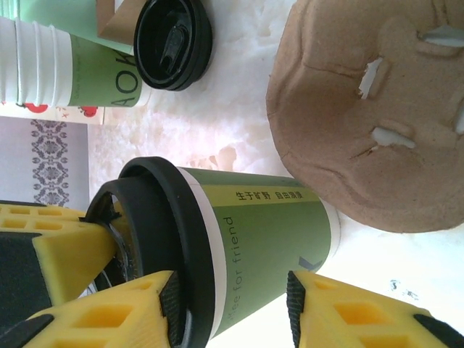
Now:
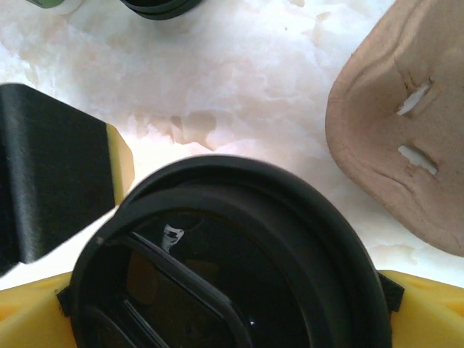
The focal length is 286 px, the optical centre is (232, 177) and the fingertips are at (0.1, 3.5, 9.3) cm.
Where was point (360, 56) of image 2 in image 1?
[274, 75]
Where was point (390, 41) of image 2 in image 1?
[294, 52]
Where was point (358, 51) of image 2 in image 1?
[273, 70]
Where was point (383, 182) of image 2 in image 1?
[319, 175]
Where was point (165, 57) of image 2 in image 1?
[198, 113]
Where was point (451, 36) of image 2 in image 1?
[375, 12]
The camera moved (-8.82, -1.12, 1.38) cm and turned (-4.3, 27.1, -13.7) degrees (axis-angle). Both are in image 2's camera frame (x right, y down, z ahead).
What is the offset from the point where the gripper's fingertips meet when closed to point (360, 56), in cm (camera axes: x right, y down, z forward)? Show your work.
In image 1: (274, 75)
Lens distortion: small
Without the rotation = (274, 75) rotated by (4.3, -27.1, 13.7) degrees = (163, 44)
Disparity in x = 163 - 360 = -197 px
Pixels from centre = 163 - 232 = -69 px
Depth = (focal length · move right - pixels from centre · move ahead) / disparity = (286 · (-8.82) - (-69) · 1.38) / (-197) = (-2522.52 - (-95.22)) / (-197) = -2427.3 / (-197) = 12.3 cm
Right of the camera = (x - centre x) · depth / focal length = (360 - 232) · 12.3 / 286 = 5.5 cm
Down from the camera = (y - centre y) · depth / focal length = (56 - 177) · 12.3 / 286 = -5.2 cm
Offset = (right, down, depth) - fingertips = (5.5, -5.2, 12.3) - (0.1, 3.5, 9.3) = (5.4, -8.7, 3.0) cm
Is that point where the fingertips would close? no
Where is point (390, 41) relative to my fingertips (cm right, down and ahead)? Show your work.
In image 1: (294, 52)
Lens distortion: small
Without the rotation = (294, 52) rotated by (4.3, -27.1, 13.7) degrees = (189, 30)
Disparity in x = 189 - 390 = -201 px
Pixels from centre = 189 - 232 = -43 px
Depth = (focal length · move right - pixels from centre · move ahead) / disparity = (286 · (-8.82) - (-43) · 1.38) / (-201) = (-2522.52 - (-59.34)) / (-201) = -2463.18 / (-201) = 12.3 cm
Right of the camera = (x - centre x) · depth / focal length = (390 - 232) · 12.3 / 286 = 6.8 cm
Down from the camera = (y - centre y) · depth / focal length = (41 - 177) · 12.3 / 286 = -5.8 cm
Offset = (right, down, depth) - fingertips = (6.8, -5.8, 12.3) - (0.1, 3.5, 9.3) = (6.7, -9.3, 3.0) cm
Is that point where the fingertips would close? no
